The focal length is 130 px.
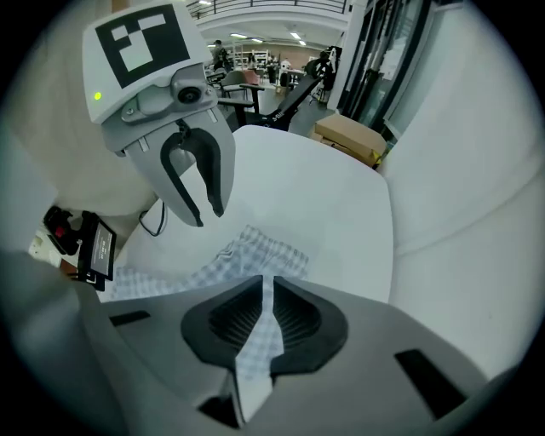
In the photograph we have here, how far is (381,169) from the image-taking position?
1.339 feet

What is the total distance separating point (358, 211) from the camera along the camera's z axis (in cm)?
30.1

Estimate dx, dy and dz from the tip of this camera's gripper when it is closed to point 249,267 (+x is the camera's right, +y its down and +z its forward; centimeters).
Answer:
(-3.0, 4.1, 10.7)

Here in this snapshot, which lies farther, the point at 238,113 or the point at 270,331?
the point at 238,113

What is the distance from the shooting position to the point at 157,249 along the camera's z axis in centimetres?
21.1

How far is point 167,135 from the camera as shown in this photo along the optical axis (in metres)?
0.083

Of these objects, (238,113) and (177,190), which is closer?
(177,190)

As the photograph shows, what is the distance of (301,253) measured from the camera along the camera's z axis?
0.785ft

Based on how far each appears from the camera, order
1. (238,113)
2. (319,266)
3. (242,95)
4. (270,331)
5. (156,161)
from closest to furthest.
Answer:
1. (156,161)
2. (270,331)
3. (319,266)
4. (238,113)
5. (242,95)

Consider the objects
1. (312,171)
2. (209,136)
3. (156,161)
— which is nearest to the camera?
(156,161)

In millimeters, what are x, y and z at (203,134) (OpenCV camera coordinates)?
(-65, -78, 105)

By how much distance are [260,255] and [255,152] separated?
1.005 ft

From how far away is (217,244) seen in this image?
0.230 meters

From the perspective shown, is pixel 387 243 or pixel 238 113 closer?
pixel 387 243

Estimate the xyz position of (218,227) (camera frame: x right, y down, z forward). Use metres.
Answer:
(-0.105, 0.027, 0.248)

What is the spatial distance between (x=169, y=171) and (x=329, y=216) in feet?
0.987

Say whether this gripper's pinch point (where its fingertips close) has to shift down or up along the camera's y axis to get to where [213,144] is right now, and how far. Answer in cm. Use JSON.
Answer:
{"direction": "up", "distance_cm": 12.4}

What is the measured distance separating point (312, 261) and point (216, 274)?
0.577ft

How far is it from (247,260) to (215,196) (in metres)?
0.136

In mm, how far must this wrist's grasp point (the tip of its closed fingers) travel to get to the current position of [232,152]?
127

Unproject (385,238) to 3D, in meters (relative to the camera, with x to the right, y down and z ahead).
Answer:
(0.301, 0.065, 0.268)

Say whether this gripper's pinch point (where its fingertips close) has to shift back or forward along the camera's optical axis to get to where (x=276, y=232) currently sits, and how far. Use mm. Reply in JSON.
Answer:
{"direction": "forward", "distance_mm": 149}

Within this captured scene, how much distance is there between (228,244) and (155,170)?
0.575 ft

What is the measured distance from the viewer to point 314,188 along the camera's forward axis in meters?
0.322

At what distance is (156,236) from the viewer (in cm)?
22.4

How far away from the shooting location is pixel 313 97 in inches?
111.04

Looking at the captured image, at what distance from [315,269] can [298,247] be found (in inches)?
2.12
